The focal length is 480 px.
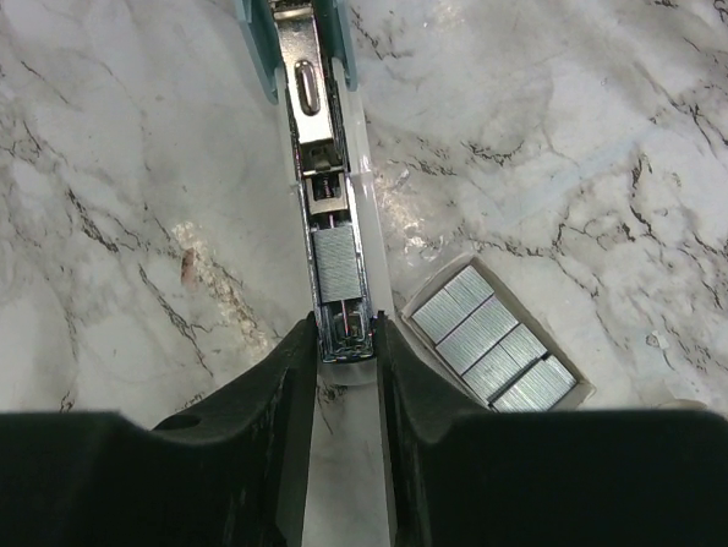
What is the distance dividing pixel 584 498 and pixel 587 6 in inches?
7.50

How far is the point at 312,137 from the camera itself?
13.4cm

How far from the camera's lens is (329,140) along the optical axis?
0.134m

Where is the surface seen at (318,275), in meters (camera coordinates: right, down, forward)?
(-0.013, 0.001, 0.141)

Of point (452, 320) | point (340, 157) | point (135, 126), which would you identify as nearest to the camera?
point (340, 157)

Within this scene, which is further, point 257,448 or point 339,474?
point 339,474

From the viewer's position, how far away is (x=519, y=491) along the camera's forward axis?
1.23 inches

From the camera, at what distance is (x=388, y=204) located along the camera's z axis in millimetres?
169

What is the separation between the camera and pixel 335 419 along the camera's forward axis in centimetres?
16.3

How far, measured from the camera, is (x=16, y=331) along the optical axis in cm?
17.3

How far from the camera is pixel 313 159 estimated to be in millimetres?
137

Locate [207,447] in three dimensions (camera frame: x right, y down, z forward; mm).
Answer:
(-16, 18, 50)

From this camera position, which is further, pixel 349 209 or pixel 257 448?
pixel 349 209

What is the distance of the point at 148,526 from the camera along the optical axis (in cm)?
4.4

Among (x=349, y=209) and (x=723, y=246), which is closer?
(x=349, y=209)

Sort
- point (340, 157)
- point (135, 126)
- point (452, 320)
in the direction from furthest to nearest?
point (135, 126)
point (452, 320)
point (340, 157)

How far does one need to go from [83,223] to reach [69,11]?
0.084m

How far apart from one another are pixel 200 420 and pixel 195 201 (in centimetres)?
11.4

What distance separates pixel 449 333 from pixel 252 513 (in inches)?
3.96

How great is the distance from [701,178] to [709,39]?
0.165 ft

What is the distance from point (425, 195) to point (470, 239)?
2.2 cm

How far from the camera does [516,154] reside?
16.7 centimetres

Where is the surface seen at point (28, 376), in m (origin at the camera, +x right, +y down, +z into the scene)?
(-0.120, 0.037, 0.171)
